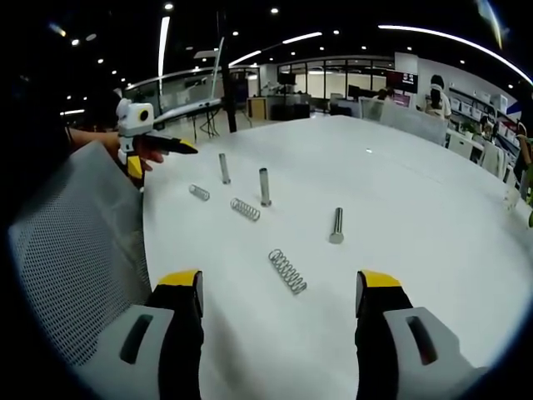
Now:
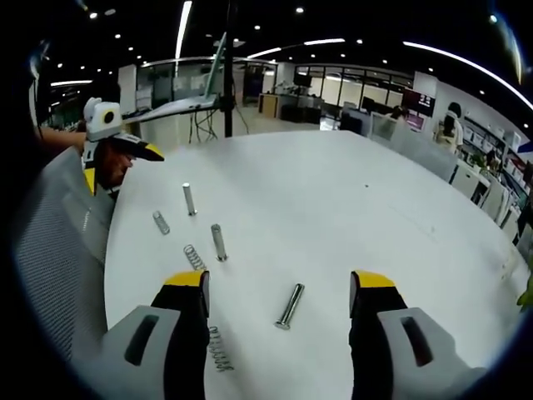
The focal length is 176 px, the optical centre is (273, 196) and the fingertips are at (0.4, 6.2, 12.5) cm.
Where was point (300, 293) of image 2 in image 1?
[341, 215]
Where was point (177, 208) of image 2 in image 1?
[212, 180]
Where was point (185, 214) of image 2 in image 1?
[220, 183]
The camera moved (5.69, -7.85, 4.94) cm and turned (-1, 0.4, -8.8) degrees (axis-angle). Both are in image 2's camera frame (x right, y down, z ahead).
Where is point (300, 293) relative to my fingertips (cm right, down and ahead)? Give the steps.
Same point in image 1: (341, 215)
Lens distortion: too large to triangulate
Depth by eye ≈ 18.6 cm
Right of the camera ≈ 3.3 cm
Down from the camera ≈ 11.5 cm
Offset = (right, down, depth) - fingertips = (3.3, 11.5, 18.6) - (0.4, 6.2, 12.5) = (2.9, 5.3, 6.1) cm
Would the fingertips close on that exact spot? no
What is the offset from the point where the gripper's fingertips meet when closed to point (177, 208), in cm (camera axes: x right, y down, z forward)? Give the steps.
Same point in image 1: (212, 180)
Lens distortion: significant, but it mostly cancels in the depth
Corrected for the turn = (212, 180) rotated by (1, -0.4, 8.8) degrees = (214, 168)
Parallax in y = 168 - 208 = -40 px
Pixels from centre = 168 - 196 = -28 px
Depth = (focal length × move down - pixels from centre × move ahead) / parallax = (176 × (-7.85) - (-28) × 4.94) / (-40) = (-1381.6 - (-138.32)) / (-40) = -1243.28 / (-40) = 31.1 cm
Right of the camera ≈ -18.8 cm
Down from the camera ≈ 2.4 cm
Offset = (right, down, depth) - fingertips = (-18.8, 2.4, 31.1) - (0.4, 6.2, 12.5) = (-19.2, -3.8, 18.6) cm
Would the fingertips close on that exact spot? no
